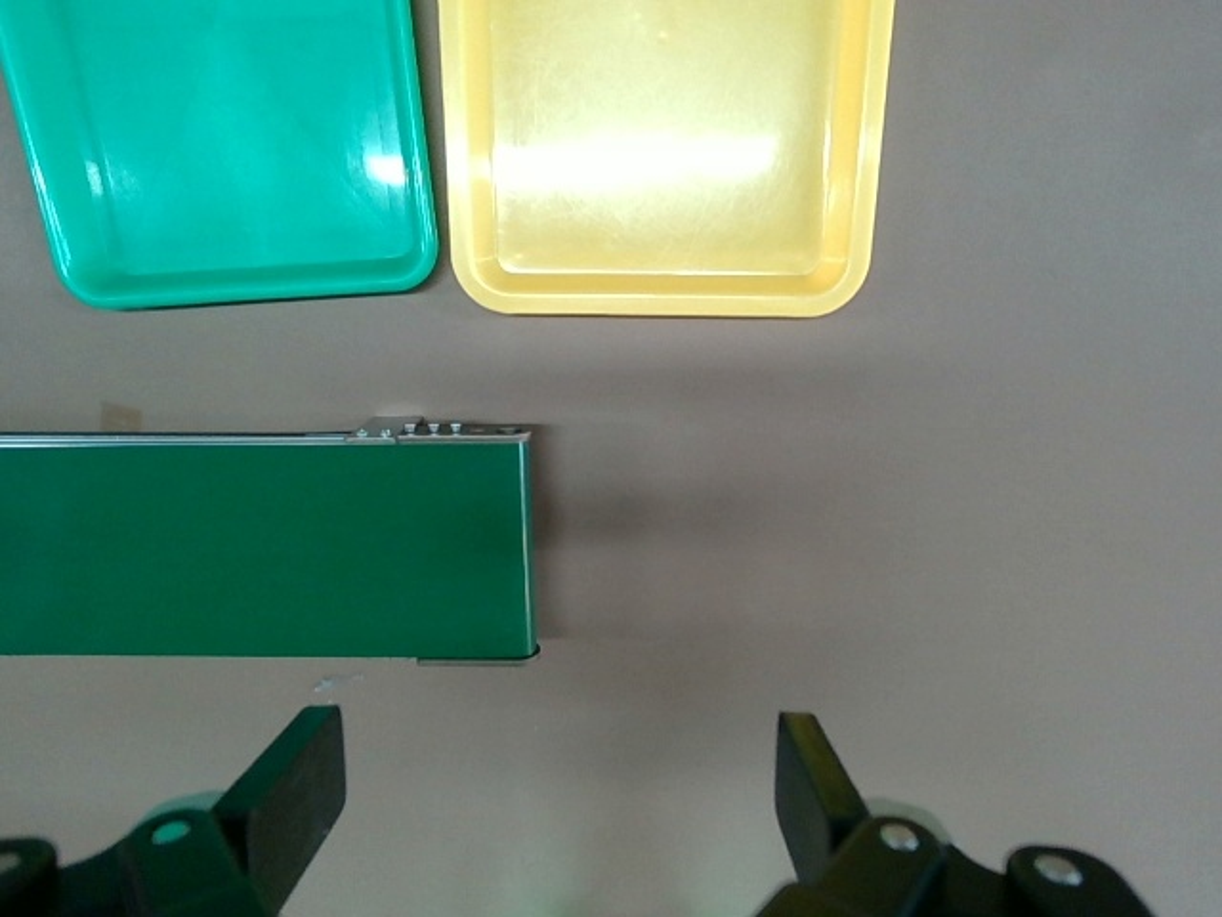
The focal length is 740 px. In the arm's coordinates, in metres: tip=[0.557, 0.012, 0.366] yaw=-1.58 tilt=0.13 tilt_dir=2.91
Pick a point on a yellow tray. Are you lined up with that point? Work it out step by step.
Yellow tray: at (659, 157)
Where the gripper would land: (610, 420)
Error right in the image ≈ 0.033 m
Error up in the image ≈ 0.173 m
Image right, in the arm's axes = (cos(yaw), sin(yaw)) = (cos(-1.58), sin(-1.58)) = (-0.009, -1.000)
Image up, in the arm's axes = (-sin(yaw), cos(yaw)) = (1.000, -0.009)
Move = error right × image right + error up × image up = 0.033 × (-0.009, -1.000) + 0.173 × (1.000, -0.009) = (0.173, -0.035) m
Goal = tip + move = (0.557, 0.012) + (0.173, -0.035) = (0.730, -0.023) m
Length of the move = √(0.173² + (-0.035)²) = 0.177 m
Lined up (within 0.02 m)? 0.177 ≥ 0.02, so no
